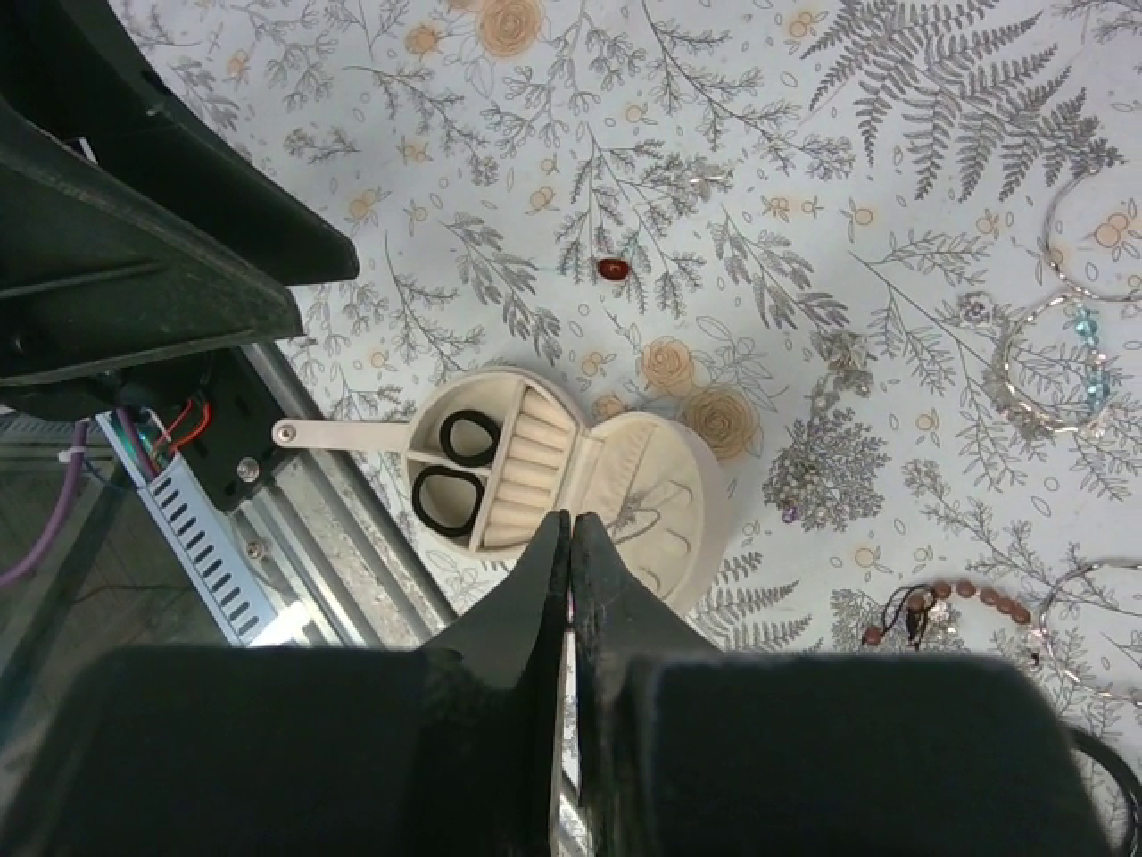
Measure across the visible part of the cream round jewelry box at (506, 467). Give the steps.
Real size ≈ 9.8 cm
Edge pixels: (477, 557), (537, 375)
Size in the image = √((537 - 477)² + (557 - 375)²) = 192 px
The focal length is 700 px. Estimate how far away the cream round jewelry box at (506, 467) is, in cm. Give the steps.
Distance from the camera = focal length × real size / size in the image = 700 × 9.8 / 192 = 35.7 cm
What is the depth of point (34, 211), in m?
0.168
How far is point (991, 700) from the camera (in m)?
0.032
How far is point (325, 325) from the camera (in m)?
0.428
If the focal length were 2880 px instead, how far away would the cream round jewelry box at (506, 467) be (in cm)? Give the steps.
Distance from the camera = focal length × real size / size in the image = 2880 × 9.8 / 192 = 147.0 cm
